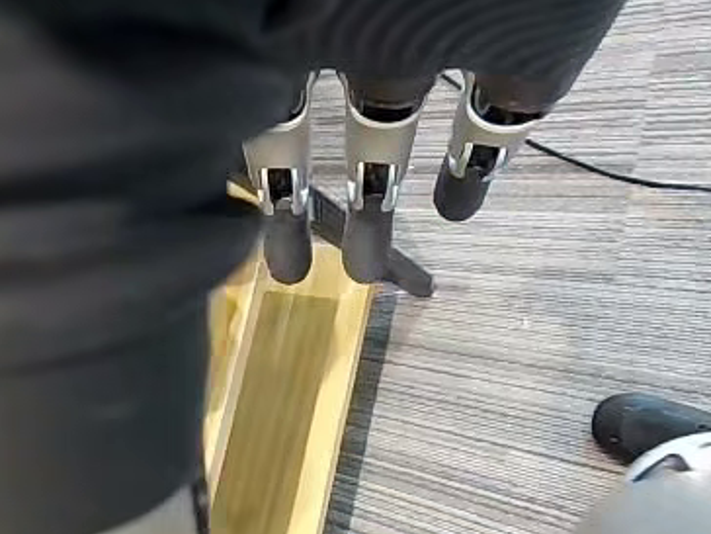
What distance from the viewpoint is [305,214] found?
0.497 ft

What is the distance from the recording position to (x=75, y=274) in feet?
0.15

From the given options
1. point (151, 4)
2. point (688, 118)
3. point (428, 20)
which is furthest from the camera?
point (688, 118)

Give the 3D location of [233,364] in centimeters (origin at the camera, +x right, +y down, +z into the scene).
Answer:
(-9.1, 7.2, 42.9)

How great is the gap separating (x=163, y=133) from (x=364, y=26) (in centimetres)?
3.1

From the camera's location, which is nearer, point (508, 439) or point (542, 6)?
point (542, 6)

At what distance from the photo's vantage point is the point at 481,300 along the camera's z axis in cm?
61.4

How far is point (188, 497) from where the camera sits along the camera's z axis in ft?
0.20

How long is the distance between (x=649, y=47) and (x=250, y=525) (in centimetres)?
60.9

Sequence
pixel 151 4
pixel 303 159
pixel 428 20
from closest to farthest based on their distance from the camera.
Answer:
pixel 151 4
pixel 428 20
pixel 303 159

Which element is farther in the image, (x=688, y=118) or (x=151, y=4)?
(x=688, y=118)

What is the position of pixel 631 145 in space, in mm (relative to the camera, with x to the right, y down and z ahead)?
(264, -116, 578)

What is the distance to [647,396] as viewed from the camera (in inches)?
20.53

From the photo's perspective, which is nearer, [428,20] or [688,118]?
[428,20]

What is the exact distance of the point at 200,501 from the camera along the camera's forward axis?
0.221 ft

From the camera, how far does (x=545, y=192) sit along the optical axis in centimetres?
60.7

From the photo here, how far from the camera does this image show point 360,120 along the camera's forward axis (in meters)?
0.13

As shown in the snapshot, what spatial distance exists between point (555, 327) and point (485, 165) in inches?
18.14

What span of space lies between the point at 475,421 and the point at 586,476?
110mm

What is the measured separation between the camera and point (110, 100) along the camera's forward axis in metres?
0.04

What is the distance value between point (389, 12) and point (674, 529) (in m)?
0.11

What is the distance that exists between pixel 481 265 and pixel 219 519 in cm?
37.4

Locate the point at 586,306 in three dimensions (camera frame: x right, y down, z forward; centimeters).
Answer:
(21.8, 3.7, 56.3)
